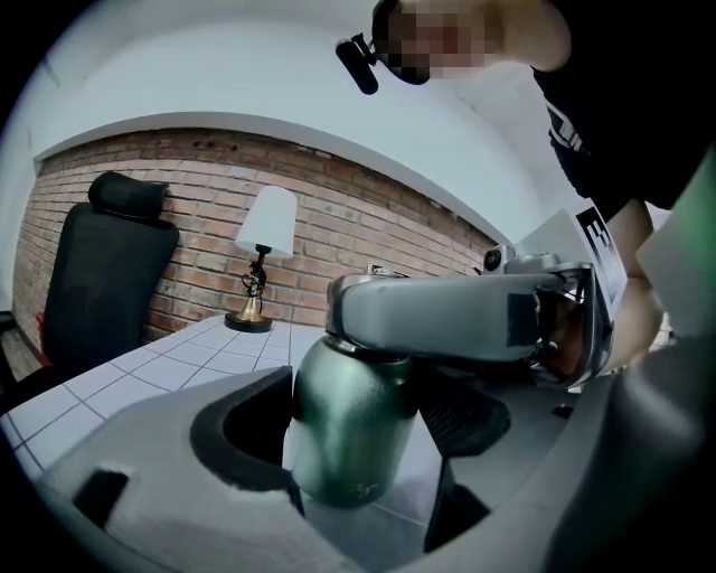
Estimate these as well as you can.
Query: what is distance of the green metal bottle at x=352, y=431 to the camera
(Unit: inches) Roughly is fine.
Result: 3
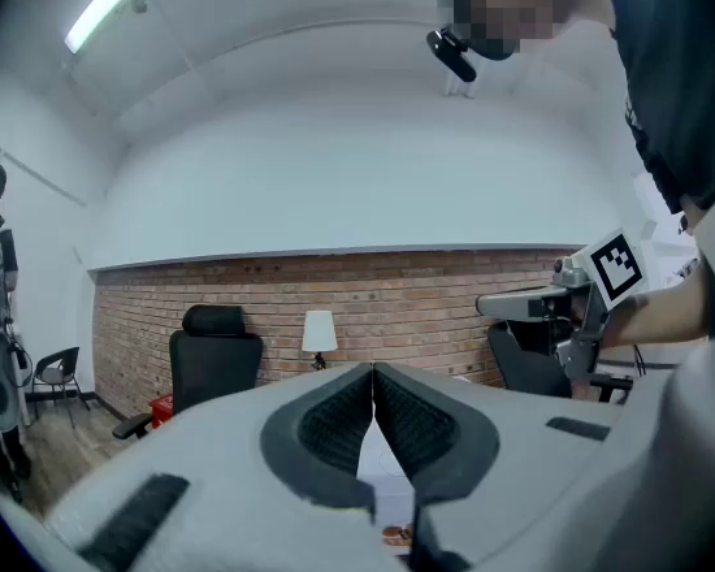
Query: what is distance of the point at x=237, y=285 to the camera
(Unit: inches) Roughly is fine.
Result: 43
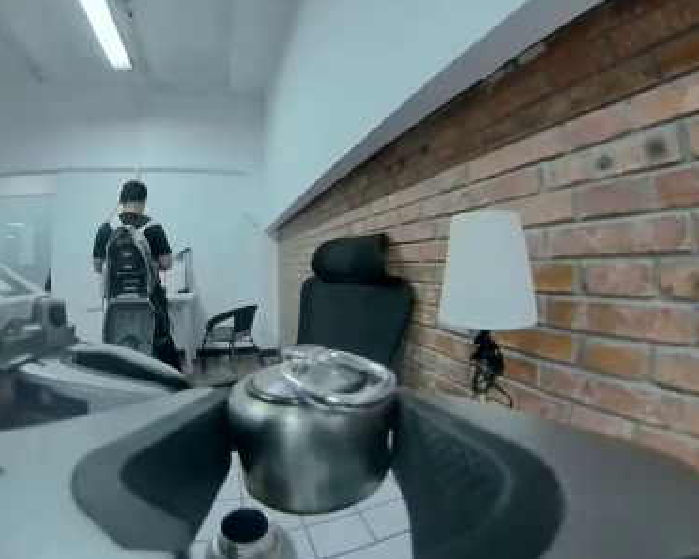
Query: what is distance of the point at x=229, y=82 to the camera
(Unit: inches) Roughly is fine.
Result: 105
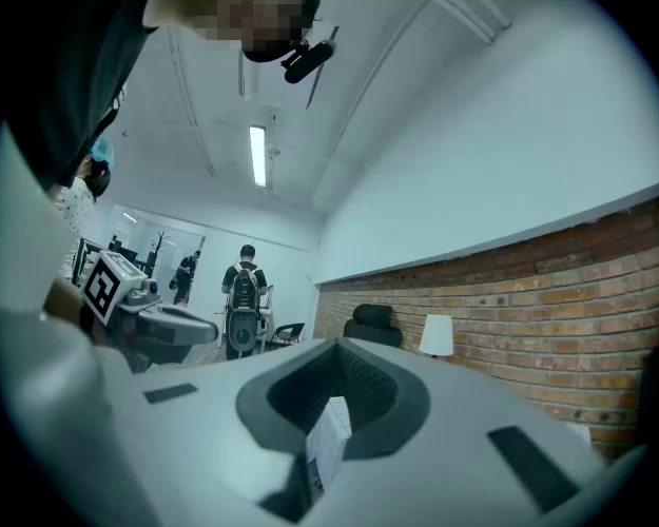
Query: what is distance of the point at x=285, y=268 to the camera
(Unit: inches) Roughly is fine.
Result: 131
